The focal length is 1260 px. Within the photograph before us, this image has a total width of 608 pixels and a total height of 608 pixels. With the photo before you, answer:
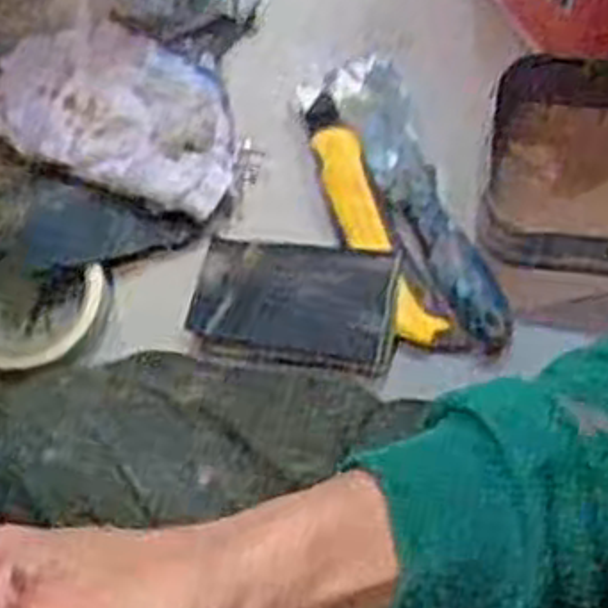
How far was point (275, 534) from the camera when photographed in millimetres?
405

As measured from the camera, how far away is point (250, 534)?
1.321ft

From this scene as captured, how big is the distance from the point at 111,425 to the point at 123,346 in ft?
0.485

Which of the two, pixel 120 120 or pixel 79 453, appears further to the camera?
pixel 120 120

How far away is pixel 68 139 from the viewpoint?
763mm

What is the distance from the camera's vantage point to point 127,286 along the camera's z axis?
76.9 cm

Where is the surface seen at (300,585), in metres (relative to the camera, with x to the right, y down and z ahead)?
(-0.001, 0.087, 0.403)

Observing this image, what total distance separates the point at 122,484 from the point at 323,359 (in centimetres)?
18.2

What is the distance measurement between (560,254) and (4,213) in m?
0.339

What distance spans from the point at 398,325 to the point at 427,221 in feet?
0.223

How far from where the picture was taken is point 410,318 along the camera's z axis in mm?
748

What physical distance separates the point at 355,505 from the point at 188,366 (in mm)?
252

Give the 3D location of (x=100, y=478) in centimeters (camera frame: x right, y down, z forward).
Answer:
(-9.7, 8.3, 61.7)

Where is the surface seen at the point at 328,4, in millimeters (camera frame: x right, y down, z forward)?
(16, -199, 822)

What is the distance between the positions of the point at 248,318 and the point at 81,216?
0.122m

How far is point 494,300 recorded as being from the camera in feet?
2.447

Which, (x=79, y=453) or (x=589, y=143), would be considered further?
(x=589, y=143)

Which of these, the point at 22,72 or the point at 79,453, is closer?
the point at 79,453

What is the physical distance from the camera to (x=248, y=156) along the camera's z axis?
2.534ft

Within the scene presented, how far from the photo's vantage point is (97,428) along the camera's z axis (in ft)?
2.041

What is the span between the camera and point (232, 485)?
1.995ft
